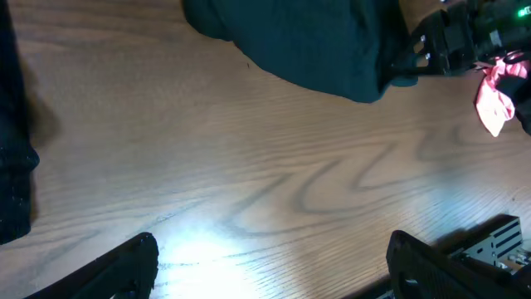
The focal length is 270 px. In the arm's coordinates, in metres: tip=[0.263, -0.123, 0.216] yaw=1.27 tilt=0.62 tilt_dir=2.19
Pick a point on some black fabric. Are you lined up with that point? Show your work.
Black fabric: at (327, 42)
Going straight down, the gripper lands at: (186, 183)
Offset right in the picture ≈ 0.165 m
Offset up in the picture ≈ 0.177 m
Picture right, in the arm's axes = (cos(yaw), sin(yaw)) = (cos(1.27), sin(1.27)) = (0.296, 0.955)
Picture up, in the arm's axes = (-sin(yaw), cos(yaw)) = (-0.955, 0.296)
Move = offset right × picture right + offset up × picture up = 0.165 × (0.296, 0.955) + 0.177 × (-0.955, 0.296) = (-0.120, 0.210) m
Goal = tip + move = (0.263, -0.123) + (-0.120, 0.210) = (0.143, 0.087) m
Length of the move = √((-0.120)² + 0.210²) = 0.242 m
Lined up (within 0.02 m)? 0.242 ≥ 0.02, so no
